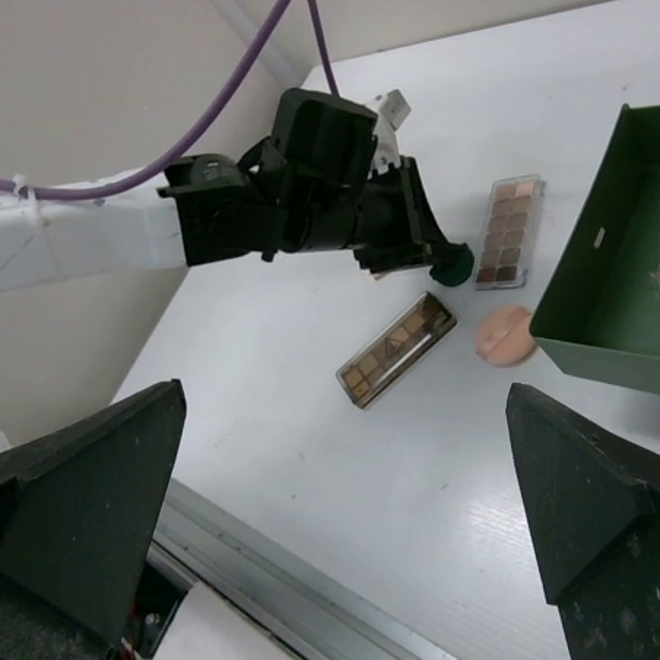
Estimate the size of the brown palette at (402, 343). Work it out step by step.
True size ≈ 13.1 cm
Endpoints: (347, 393), (445, 305)
Size in the image = √((445 − 347)² + (393 − 305)²) = 132 px
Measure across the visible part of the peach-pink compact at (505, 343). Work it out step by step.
True size ≈ 5.8 cm
Endpoints: (505, 305), (505, 367)
Size in the image = 367 − 305 = 62 px
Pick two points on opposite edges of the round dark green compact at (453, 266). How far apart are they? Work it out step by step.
True size ≈ 4.6 cm
Endpoints: (441, 284), (469, 246)
Size in the image = √((469 − 441)² + (284 − 246)²) = 47 px
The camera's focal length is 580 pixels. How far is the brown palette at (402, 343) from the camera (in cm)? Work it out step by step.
Distance = focal length × true size / size in the image = 580 × 13.1 / 132 = 57.6 cm
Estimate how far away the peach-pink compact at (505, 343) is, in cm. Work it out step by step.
Distance = focal length × true size / size in the image = 580 × 5.8 / 62 = 54.3 cm
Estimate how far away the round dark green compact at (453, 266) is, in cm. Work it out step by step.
Distance = focal length × true size / size in the image = 580 × 4.6 / 47 = 56.8 cm
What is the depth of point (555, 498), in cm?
11.1
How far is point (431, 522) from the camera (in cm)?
46.7
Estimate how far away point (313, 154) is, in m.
0.392
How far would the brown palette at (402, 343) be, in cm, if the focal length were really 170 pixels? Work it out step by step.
Distance = focal length × true size / size in the image = 170 × 13.1 / 132 = 16.9 cm
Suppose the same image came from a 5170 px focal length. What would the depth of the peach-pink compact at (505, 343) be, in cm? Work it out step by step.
Distance = focal length × true size / size in the image = 5170 × 5.8 / 62 = 483.6 cm
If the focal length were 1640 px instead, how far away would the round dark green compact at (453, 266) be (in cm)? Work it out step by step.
Distance = focal length × true size / size in the image = 1640 × 4.6 / 47 = 160.5 cm
